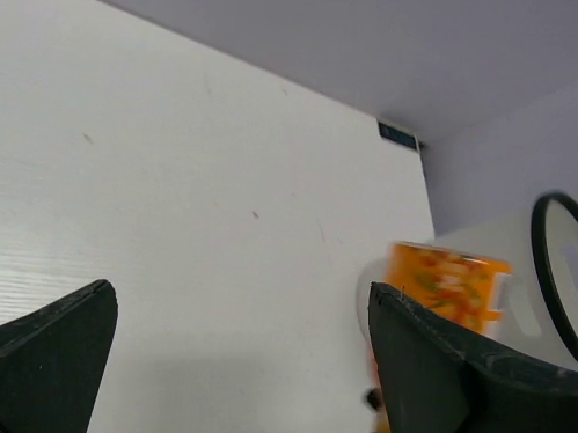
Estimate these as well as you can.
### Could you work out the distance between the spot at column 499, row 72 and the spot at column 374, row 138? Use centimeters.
20.1 centimeters.

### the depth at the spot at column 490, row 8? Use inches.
22.8 inches.

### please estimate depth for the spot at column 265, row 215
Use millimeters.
556 millimeters.

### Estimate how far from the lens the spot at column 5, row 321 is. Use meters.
0.340 meters.

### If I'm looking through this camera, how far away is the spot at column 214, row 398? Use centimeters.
43.9 centimeters.

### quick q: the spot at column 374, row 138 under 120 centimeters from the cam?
Yes.

